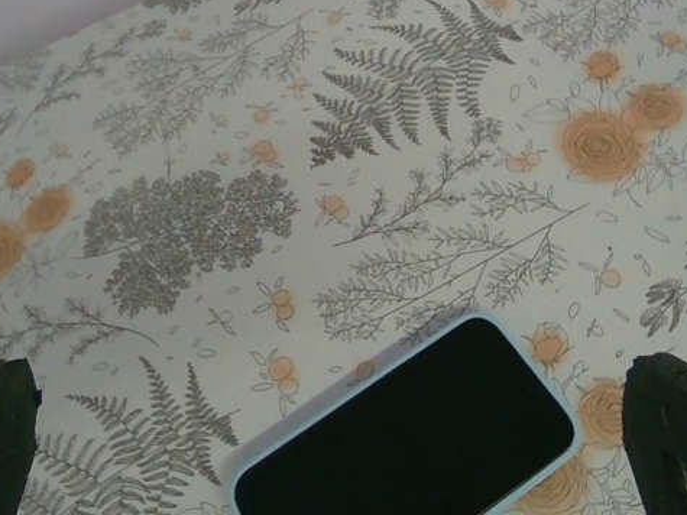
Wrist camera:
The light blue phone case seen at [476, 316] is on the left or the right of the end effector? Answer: right
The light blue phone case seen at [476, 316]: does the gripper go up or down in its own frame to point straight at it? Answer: down
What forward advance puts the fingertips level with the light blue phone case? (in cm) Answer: 18.1 centimeters
